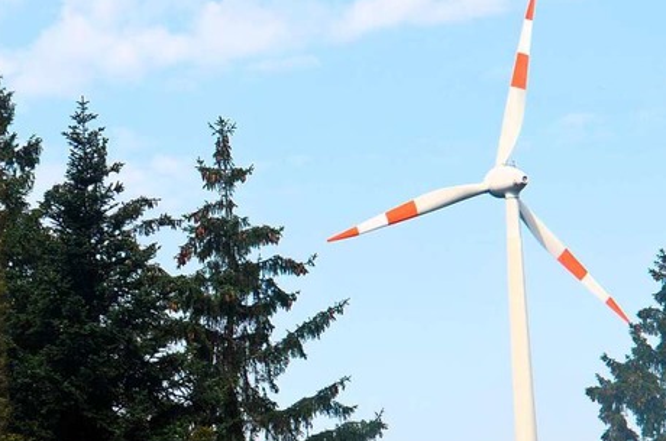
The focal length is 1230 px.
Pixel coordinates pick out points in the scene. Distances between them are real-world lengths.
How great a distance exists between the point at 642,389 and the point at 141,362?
104 ft

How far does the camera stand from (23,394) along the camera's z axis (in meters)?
28.8

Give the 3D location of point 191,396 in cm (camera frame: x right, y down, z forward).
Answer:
(-353, 442, 3072)

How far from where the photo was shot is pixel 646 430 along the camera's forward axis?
184 feet

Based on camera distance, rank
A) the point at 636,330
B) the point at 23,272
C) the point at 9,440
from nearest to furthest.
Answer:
the point at 9,440 < the point at 23,272 < the point at 636,330

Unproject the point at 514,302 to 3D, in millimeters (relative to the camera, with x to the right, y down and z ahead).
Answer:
(4906, 2230, 33479)

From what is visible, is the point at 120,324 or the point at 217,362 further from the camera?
the point at 217,362

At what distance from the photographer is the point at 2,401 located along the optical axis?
28250mm

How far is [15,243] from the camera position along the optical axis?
32588 millimetres

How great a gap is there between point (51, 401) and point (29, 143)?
16.3 m

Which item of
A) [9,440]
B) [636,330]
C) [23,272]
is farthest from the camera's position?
[636,330]

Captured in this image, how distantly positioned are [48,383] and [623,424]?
1371 inches

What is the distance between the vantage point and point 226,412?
34463 millimetres

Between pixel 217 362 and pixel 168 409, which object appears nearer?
pixel 168 409

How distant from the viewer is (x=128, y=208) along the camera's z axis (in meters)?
31.2

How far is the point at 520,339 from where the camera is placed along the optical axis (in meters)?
32.9

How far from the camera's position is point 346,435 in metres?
36.3

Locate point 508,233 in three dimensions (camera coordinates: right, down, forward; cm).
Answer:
(492, 36, 3468)

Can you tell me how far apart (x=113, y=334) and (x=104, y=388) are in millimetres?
1276

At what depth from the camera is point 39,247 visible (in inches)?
1200

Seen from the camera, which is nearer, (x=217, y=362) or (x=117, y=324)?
(x=117, y=324)

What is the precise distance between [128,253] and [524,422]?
36.0ft

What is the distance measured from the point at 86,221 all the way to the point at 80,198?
2.06 feet
